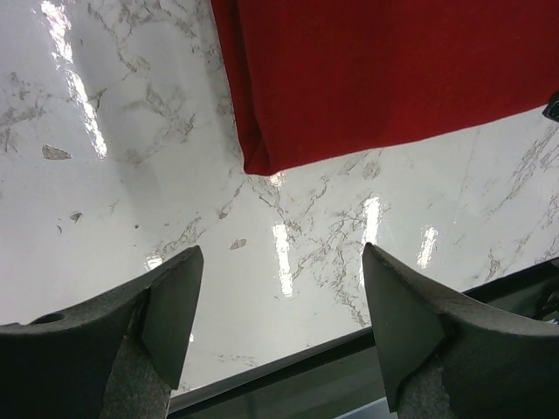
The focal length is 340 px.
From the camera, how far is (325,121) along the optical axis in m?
0.157

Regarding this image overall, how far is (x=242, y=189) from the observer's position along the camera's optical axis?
18.8cm

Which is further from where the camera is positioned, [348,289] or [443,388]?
[348,289]

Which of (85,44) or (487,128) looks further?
(487,128)

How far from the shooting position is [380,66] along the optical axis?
153 millimetres

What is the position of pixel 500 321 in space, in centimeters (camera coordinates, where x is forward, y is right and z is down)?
(6.7, 4.3, 2.2)

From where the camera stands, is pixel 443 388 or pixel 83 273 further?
pixel 83 273

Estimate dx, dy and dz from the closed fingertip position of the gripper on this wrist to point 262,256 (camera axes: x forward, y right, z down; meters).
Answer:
(0.071, -0.012, 0.010)

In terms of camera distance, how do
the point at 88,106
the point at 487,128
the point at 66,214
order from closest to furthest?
the point at 88,106 → the point at 66,214 → the point at 487,128

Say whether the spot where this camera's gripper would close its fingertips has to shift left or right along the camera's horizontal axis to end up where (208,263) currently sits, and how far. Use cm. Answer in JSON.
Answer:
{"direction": "left", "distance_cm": 4.5}

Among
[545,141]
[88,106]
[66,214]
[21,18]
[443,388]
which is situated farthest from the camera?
[545,141]

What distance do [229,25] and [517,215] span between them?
0.286m

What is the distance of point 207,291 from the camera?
0.222m

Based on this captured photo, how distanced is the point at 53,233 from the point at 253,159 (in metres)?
0.104

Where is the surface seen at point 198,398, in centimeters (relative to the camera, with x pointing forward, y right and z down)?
(28.8, -7.3, 15.9)

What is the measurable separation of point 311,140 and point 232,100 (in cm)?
4.0

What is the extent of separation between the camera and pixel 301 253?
0.231m

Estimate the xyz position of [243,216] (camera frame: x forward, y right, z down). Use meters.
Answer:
(0.198, -0.024, 0.003)

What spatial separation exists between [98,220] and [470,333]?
16.7 centimetres

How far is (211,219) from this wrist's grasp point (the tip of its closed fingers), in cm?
6.0

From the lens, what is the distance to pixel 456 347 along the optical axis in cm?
6.8

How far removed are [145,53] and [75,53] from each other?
2.5cm

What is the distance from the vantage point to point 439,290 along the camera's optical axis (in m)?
0.094

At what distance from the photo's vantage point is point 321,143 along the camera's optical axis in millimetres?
163

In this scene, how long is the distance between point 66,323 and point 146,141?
0.346ft

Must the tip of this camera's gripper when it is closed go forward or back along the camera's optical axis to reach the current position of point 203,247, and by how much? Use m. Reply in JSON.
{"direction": "forward", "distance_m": 0.051}

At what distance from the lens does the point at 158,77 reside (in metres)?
0.144
